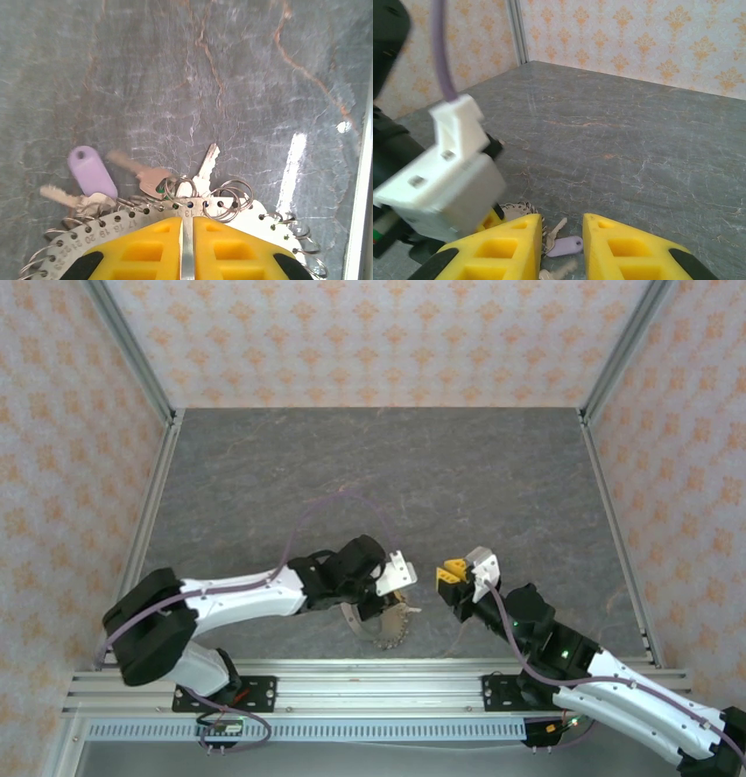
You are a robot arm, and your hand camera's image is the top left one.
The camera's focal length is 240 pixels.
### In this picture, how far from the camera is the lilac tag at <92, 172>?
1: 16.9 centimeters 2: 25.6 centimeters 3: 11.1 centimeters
1: 16.9 centimeters

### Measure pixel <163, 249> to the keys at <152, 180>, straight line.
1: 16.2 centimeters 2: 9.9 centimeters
2: 9.9 centimeters

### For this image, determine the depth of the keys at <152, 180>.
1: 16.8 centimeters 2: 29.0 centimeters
1: 16.8 centimeters

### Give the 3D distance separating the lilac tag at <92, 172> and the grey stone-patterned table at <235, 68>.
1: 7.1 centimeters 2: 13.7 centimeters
2: 13.7 centimeters

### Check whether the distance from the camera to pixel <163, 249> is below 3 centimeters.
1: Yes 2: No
2: No

